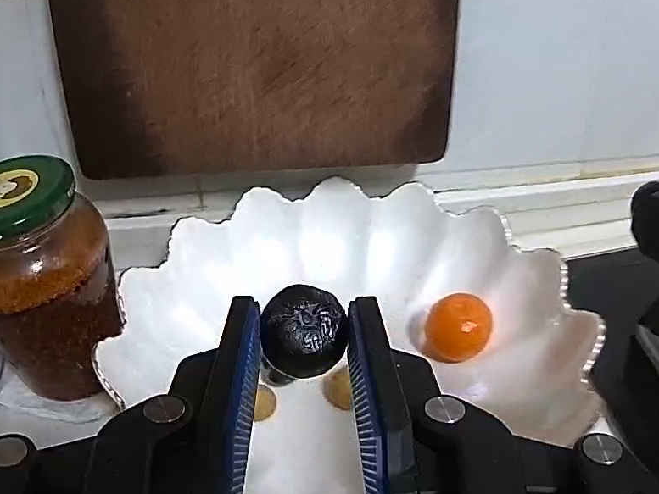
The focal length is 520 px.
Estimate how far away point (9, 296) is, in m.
0.244
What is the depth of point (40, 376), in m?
0.282
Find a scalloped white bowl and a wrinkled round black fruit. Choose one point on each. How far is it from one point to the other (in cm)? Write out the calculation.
Scalloped white bowl: pixel (400, 251), depth ≈ 38.9 cm
Wrinkled round black fruit: pixel (301, 319), depth ≈ 11.7 cm
Gap across the image ≈ 7.8 cm
Depth gap = 38.9 - 11.7 = 27.2 cm
Total distance = sqrt(gap across the image^2 + depth gap^2) = sqrt(7.8^2 + 27.2^2) = 28.3 cm
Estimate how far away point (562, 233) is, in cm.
43.8
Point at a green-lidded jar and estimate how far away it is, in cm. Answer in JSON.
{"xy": [33, 247], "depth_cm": 25.1}
